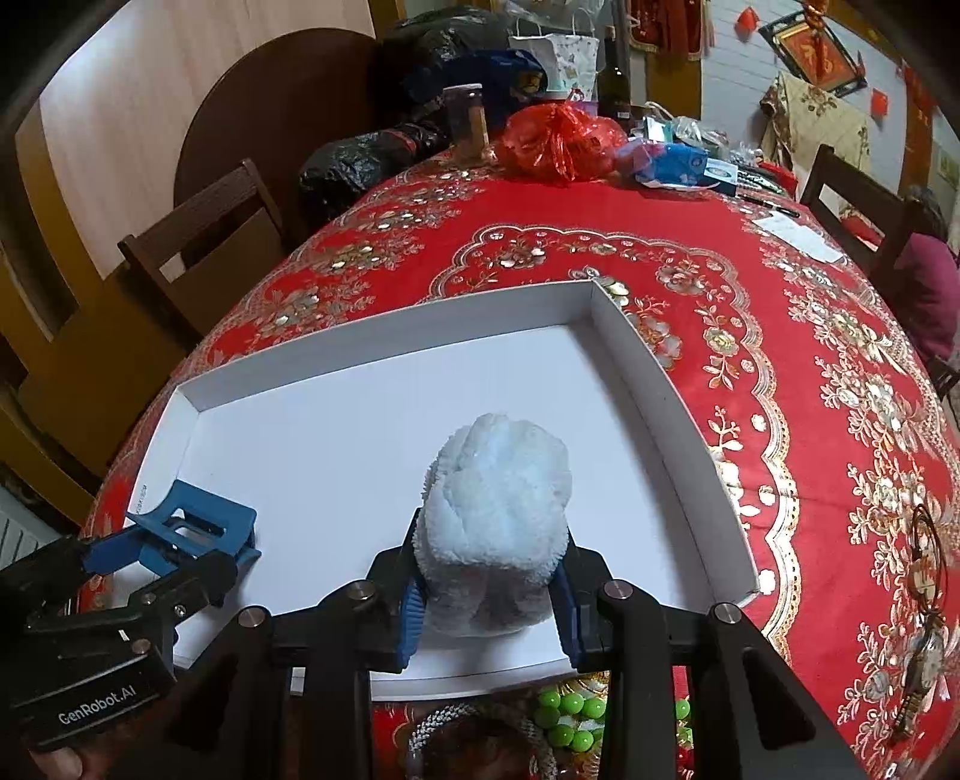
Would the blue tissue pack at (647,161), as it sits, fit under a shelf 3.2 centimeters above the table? nope
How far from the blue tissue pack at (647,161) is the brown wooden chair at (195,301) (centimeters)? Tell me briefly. Around 84.5 centimeters, point to point.
